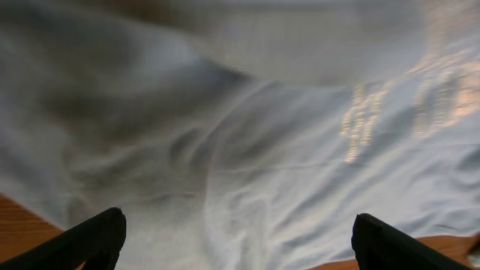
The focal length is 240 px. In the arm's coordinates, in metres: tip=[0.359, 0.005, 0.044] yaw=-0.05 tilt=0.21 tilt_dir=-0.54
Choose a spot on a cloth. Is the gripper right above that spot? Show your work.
Cloth: at (241, 160)
Spot straight below the gripper: (222, 149)
Gap right in the image ~ 0.010 m
Gap up in the image ~ -0.009 m
Image right, in the arm's axes = (cos(yaw), sin(yaw)) = (cos(-0.05), sin(-0.05)) = (0.999, -0.050)
Image up, in the arm's axes = (-sin(yaw), cos(yaw)) = (0.050, 0.999)
Move = gap right * image right + gap up * image up = 0.010 * (0.999, -0.050) + (-0.009) * (0.050, 0.999) = (0.010, -0.009) m
Goal = tip + move = (0.359, 0.005) + (0.010, -0.009) = (0.369, -0.004) m
Distance to move = sqrt(0.010**2 + (-0.009)**2) = 0.013 m
Lined up (within 0.02 m)? 0.013 < 0.02, so yes
